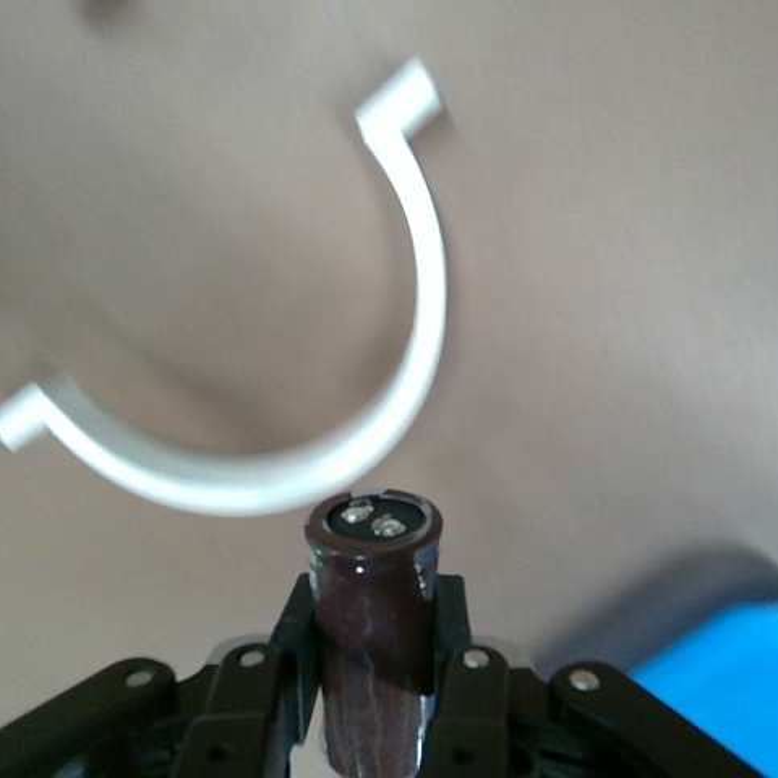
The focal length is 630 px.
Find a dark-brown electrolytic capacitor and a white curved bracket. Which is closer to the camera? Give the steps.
Dark-brown electrolytic capacitor: at (371, 538), depth ≈ 13.2 cm
White curved bracket: at (166, 474), depth ≈ 24.0 cm
Comparison: 13.2 < 24.0
Closer to the camera: dark-brown electrolytic capacitor
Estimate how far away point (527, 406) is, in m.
0.24
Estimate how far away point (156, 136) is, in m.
0.21
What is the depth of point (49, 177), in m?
0.22
